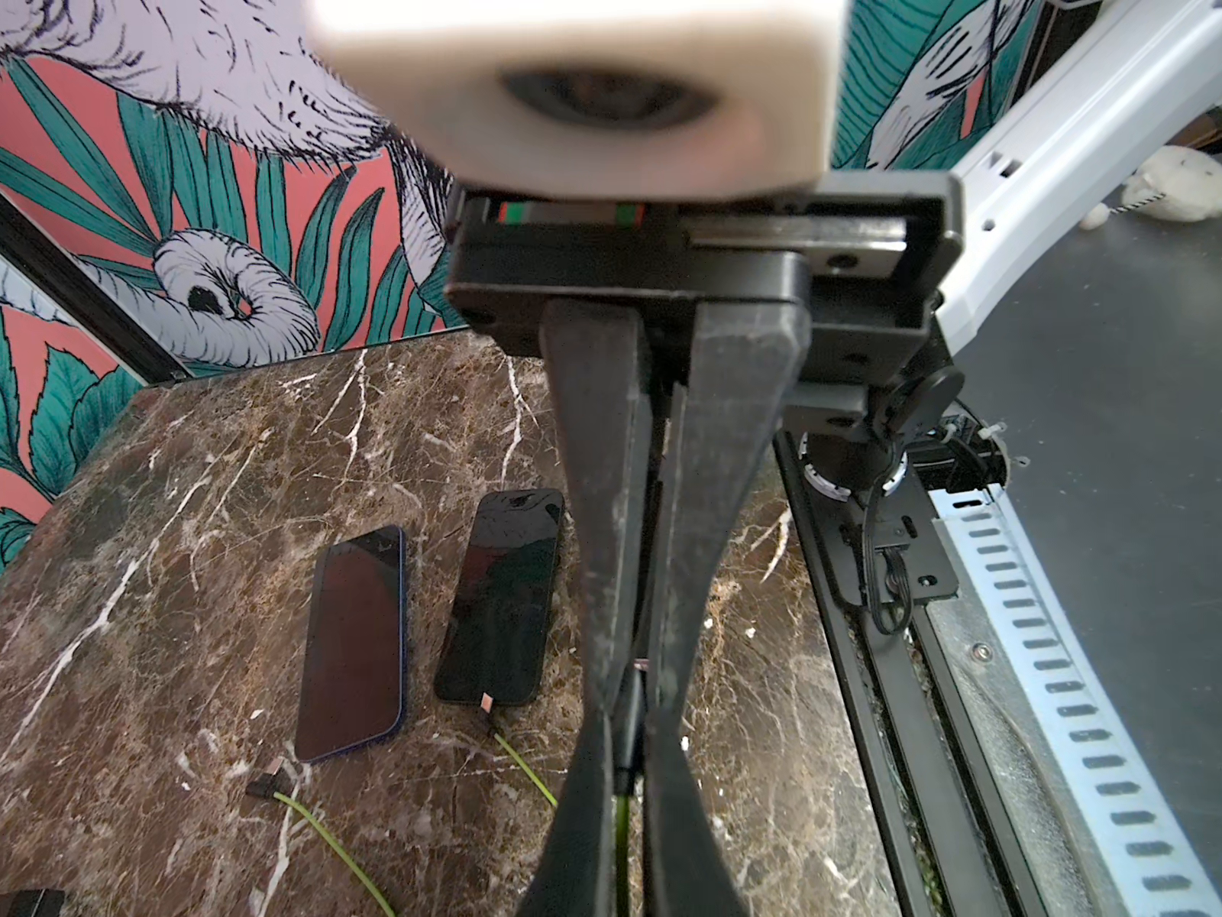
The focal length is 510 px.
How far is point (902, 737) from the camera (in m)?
0.278
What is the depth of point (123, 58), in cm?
44.4
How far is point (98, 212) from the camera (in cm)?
54.2
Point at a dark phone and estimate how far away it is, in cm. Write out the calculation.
Location: (491, 660)
Opposite edges: (485, 693), (514, 491)
Span in pixels = sqrt((514 - 485)^2 + (693 - 491)^2) = 204 px
Actual span: about 13.9 cm
Distance from the camera = focal length * actual span / span in pixels = 510 * 13.9 / 204 = 34.8 cm
